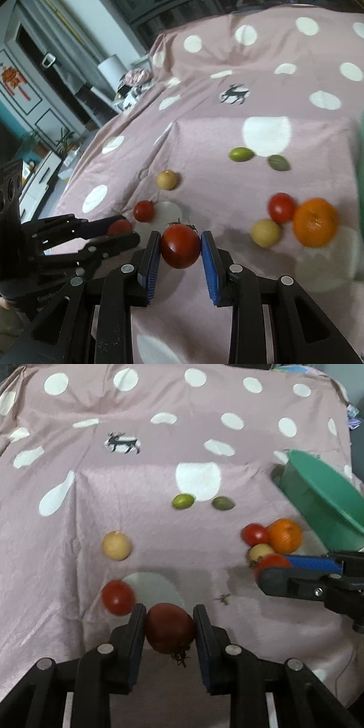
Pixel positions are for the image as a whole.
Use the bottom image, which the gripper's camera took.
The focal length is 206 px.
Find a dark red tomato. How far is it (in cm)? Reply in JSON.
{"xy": [169, 627], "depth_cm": 10.4}
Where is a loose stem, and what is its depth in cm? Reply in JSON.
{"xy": [222, 599], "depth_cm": 18.6}
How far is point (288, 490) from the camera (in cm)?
25.3
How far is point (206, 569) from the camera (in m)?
0.204
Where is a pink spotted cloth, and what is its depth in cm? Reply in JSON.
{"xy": [20, 547], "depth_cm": 18.2}
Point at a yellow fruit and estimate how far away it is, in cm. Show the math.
Position in the image: (116, 545)
Opposite edges: (117, 531), (117, 560)
Size in pixels = 560 - 531 = 29 px
Physical size ~ 2.7 cm
Distance = focal length * physical size / size in pixels = 206 * 2.7 / 29 = 19.2 cm
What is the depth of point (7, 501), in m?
0.215
